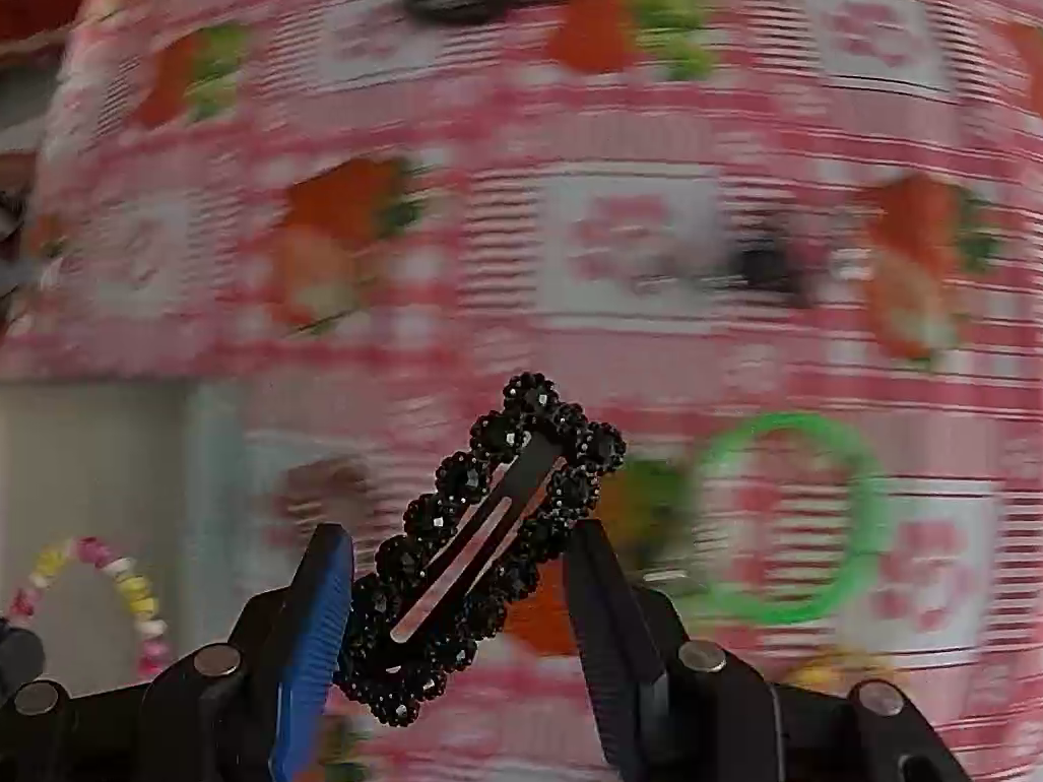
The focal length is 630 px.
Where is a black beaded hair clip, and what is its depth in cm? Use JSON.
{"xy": [535, 436], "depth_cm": 12.6}
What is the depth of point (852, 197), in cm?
21.3
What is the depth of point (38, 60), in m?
1.14
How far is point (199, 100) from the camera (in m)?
0.32
